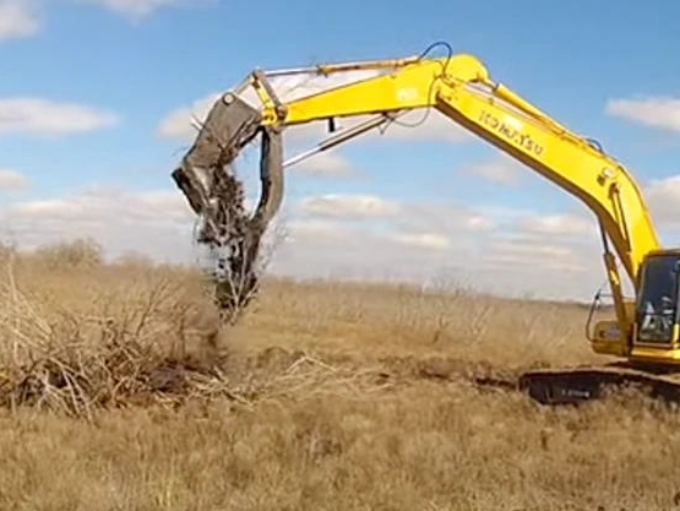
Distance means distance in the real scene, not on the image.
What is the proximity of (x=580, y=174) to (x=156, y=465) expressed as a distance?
26.0 feet

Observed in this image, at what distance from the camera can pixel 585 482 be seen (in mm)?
10379

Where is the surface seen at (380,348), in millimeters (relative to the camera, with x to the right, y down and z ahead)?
(931, 2143, 27181)

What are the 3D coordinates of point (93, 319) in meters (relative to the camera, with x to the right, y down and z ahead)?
(-2.94, 0.76, 14.21)

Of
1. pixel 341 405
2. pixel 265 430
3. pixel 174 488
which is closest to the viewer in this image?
pixel 174 488

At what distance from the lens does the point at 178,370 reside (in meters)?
14.2

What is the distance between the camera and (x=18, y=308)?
47.0 ft

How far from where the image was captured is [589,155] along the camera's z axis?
15.9 meters

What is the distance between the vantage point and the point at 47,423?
488 inches

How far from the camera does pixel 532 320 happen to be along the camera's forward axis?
33.1 meters

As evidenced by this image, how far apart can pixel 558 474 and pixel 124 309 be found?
6.30 m

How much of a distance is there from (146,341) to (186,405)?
1.26m

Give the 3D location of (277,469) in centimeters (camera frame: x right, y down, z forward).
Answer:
(-54, 186, 1024)

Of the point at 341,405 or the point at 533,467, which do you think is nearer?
the point at 533,467

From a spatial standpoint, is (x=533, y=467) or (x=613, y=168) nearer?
(x=533, y=467)

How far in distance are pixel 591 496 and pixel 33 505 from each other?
177 inches

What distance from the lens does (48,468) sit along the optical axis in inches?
397

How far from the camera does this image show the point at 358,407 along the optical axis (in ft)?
47.9

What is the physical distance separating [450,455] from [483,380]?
8.16 meters

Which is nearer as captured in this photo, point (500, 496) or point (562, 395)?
point (500, 496)

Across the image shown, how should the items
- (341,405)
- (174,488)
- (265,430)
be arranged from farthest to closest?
(341,405) → (265,430) → (174,488)

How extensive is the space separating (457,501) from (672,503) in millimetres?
1837

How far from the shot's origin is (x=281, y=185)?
12894mm
